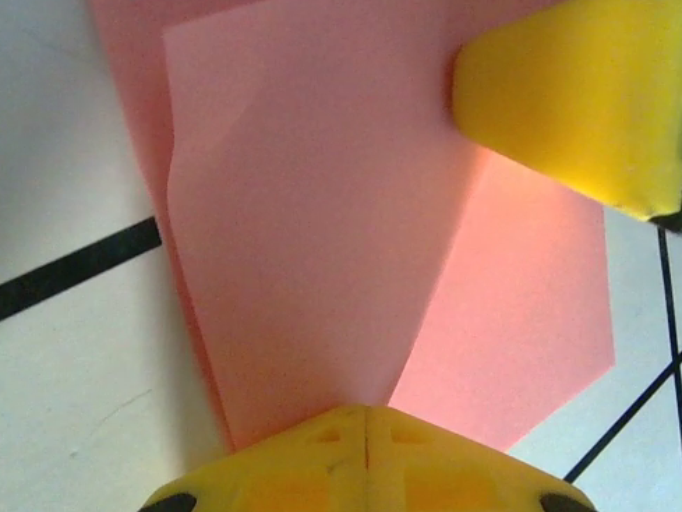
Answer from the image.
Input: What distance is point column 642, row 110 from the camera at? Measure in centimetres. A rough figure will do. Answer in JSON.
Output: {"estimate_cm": 7}
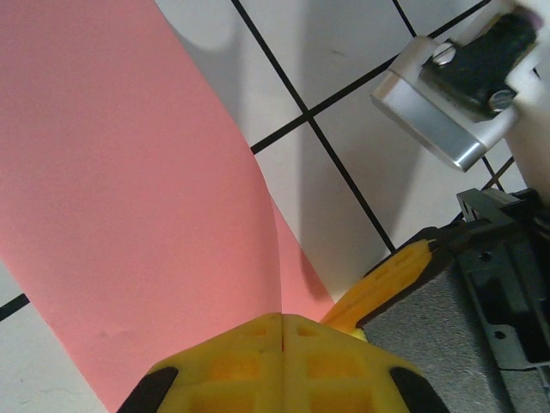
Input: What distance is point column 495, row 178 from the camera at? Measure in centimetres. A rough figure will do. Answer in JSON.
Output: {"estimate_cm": 22}
